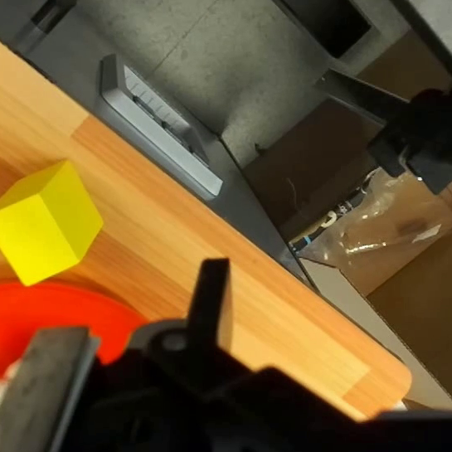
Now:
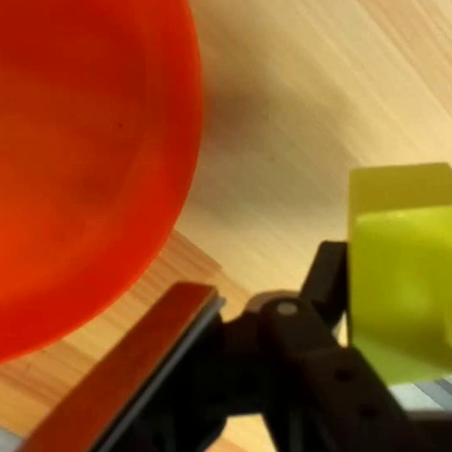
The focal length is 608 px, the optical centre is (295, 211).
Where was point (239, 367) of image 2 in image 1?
on the gripper
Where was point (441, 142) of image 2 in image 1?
hidden
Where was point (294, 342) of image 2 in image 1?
on the gripper
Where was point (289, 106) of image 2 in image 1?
hidden
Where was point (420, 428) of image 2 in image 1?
on the gripper
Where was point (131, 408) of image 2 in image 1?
on the gripper
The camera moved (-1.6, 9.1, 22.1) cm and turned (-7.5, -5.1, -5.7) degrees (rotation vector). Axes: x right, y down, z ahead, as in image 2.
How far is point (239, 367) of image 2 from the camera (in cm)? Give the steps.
Same point in image 1: it moves with the camera, so can't triangulate
Depth ≈ 11.1 cm
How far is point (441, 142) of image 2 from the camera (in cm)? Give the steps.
Same point in image 1: hidden, so can't triangulate
Depth ≈ 20.8 cm
